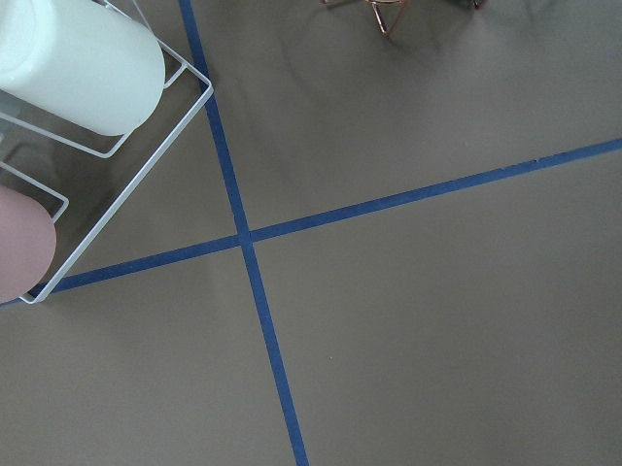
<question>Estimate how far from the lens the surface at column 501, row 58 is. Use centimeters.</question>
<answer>40.5 centimeters</answer>
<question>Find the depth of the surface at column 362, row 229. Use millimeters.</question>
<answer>389 millimeters</answer>
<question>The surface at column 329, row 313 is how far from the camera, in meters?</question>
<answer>0.383 meters</answer>
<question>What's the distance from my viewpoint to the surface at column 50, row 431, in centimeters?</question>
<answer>36.1 centimeters</answer>
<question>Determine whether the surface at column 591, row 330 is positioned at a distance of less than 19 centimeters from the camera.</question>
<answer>no</answer>
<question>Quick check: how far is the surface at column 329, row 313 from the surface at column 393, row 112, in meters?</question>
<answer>0.183 meters</answer>
